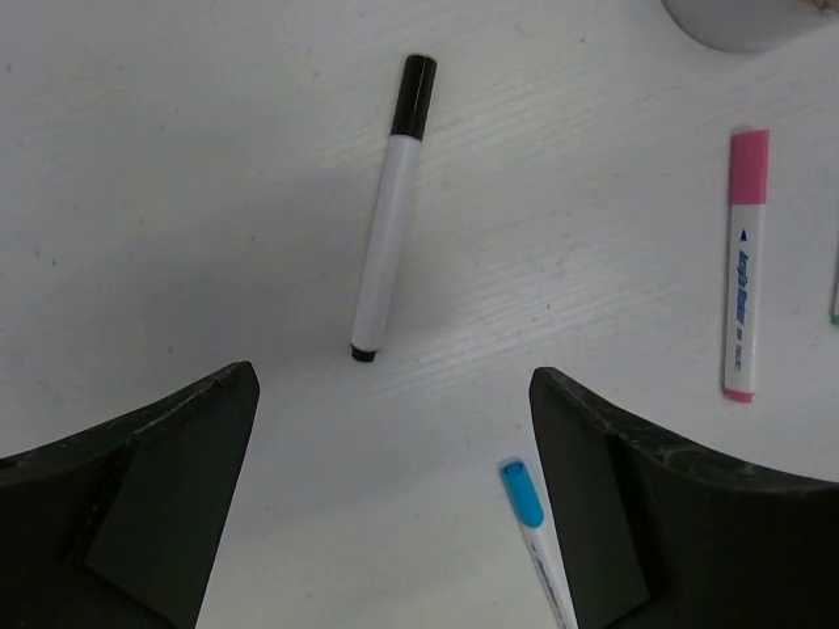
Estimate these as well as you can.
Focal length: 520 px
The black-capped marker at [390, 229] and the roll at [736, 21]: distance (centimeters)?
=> 14.9 centimeters
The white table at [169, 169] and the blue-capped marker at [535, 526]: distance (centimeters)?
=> 22.6 centimeters
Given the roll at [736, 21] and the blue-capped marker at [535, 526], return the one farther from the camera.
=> The blue-capped marker
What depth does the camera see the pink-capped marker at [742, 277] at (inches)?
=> 8.9 inches
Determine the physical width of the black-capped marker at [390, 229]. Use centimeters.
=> 1.4 centimeters
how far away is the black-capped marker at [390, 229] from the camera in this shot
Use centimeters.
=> 21.1 centimeters
